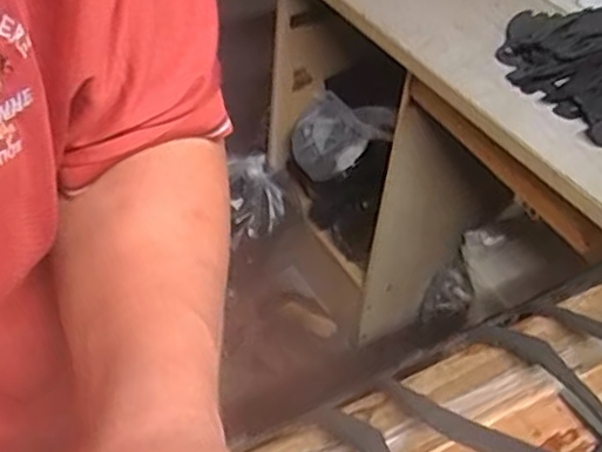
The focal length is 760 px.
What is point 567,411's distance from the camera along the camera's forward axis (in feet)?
1.38

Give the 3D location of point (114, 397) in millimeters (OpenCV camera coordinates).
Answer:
(-54, 50, 221)

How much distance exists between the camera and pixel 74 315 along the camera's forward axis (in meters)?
0.29

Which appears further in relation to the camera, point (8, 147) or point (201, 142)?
point (201, 142)

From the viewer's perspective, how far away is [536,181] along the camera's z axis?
0.92 meters

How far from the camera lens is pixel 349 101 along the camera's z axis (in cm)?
143.0

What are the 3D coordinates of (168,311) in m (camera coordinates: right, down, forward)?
(-0.044, 0.029, 0.254)

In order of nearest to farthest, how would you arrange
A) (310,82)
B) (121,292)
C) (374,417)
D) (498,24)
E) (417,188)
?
1. (121,292)
2. (374,417)
3. (498,24)
4. (417,188)
5. (310,82)

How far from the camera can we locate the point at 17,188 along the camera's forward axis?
0.803 ft

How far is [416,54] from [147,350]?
87.0 cm

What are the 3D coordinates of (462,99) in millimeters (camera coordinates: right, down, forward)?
(209, -164, 976)

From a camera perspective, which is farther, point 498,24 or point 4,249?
point 498,24

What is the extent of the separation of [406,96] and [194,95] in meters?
0.86

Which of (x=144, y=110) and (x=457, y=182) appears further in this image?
(x=457, y=182)

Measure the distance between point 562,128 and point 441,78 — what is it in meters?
0.17

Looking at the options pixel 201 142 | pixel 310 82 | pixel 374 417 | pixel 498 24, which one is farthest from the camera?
pixel 310 82

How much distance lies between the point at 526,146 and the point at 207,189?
64.4 cm

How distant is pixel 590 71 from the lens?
955 millimetres

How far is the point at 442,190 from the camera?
1320mm

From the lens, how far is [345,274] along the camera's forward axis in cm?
150.0

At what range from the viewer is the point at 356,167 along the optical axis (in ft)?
4.78

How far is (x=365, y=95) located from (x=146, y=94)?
1118mm

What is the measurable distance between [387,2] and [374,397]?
854 millimetres
